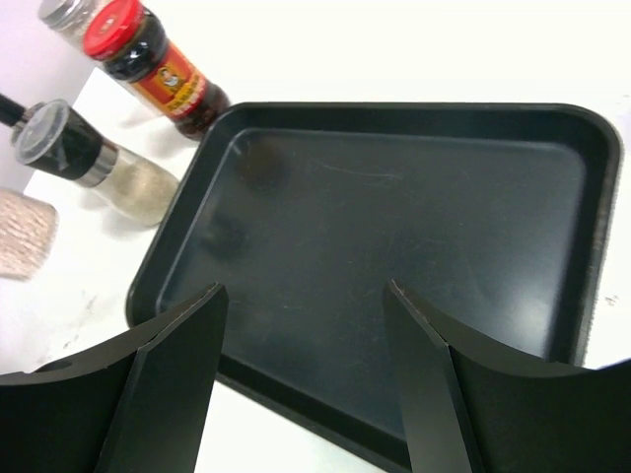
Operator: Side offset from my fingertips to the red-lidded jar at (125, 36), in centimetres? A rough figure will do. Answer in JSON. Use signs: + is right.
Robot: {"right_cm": -15}
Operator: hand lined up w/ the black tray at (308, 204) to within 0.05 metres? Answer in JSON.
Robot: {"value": false}
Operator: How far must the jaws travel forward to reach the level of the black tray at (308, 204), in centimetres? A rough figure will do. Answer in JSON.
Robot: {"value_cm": 15}
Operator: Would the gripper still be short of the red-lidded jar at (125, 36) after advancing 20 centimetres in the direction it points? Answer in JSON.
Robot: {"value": true}
